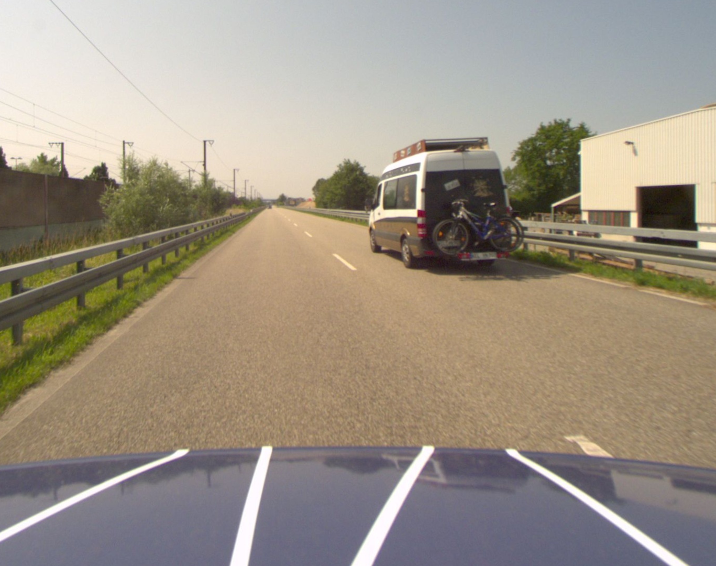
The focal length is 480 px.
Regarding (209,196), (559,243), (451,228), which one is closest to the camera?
(559,243)

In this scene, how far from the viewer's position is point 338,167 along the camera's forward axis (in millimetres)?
67743

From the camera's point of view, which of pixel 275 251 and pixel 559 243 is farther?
pixel 275 251

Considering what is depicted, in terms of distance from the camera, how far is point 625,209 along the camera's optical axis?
39.9m

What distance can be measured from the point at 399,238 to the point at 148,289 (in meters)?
5.90

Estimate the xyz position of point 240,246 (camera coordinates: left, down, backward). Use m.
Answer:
(4.88, -1.47, -18.97)

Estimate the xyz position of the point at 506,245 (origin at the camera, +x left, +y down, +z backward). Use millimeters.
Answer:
(-2266, -643, -8219)

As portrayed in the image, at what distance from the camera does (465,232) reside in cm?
856

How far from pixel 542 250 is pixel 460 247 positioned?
1198mm

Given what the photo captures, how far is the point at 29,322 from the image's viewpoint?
15.9ft

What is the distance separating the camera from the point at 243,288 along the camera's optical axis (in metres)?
9.56

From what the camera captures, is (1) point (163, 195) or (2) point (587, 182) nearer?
(1) point (163, 195)

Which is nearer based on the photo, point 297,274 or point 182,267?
point 297,274

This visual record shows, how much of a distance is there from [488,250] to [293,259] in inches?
269

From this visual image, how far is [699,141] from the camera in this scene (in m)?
33.6

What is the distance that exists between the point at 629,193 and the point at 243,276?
36482 mm

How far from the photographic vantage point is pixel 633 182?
3879 centimetres

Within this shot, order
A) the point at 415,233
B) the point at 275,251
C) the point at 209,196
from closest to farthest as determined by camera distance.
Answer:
the point at 415,233
the point at 275,251
the point at 209,196

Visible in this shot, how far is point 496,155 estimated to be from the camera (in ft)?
27.7

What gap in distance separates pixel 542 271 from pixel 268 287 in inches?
191

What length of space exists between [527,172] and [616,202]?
36.2 m

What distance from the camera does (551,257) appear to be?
854 centimetres

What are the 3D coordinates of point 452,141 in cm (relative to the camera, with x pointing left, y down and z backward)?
(-161, -252, -864)
